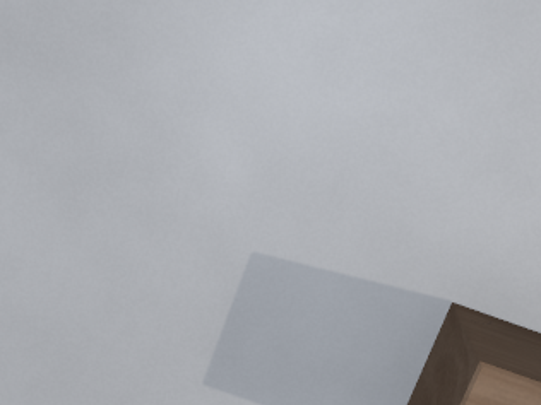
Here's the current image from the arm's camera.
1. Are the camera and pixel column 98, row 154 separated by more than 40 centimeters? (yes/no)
no
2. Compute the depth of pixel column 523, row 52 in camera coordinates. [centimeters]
19.2 centimeters.
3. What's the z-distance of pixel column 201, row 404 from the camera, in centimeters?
I'd estimate 21.5 centimeters.
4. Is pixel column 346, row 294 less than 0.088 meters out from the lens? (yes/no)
no
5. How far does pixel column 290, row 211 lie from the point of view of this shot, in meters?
0.203 meters or so.
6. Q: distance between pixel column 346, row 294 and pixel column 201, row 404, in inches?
Roughly 1.7 inches.
